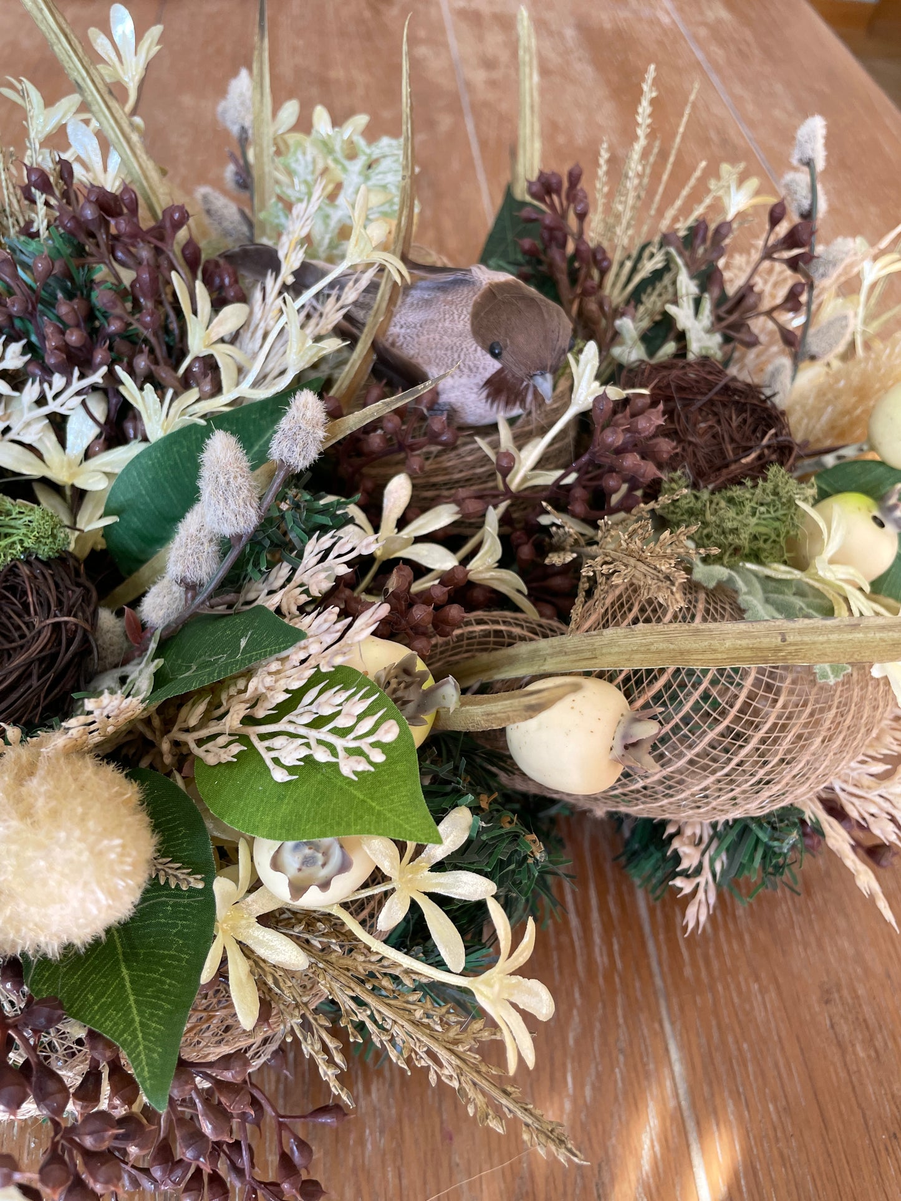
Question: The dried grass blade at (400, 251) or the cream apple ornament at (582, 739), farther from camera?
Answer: the dried grass blade

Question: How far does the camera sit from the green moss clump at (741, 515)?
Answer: about 40.2cm

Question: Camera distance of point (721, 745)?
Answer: about 36.7cm

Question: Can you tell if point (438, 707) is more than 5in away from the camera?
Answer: yes

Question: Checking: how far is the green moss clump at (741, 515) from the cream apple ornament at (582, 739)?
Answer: about 12.0cm

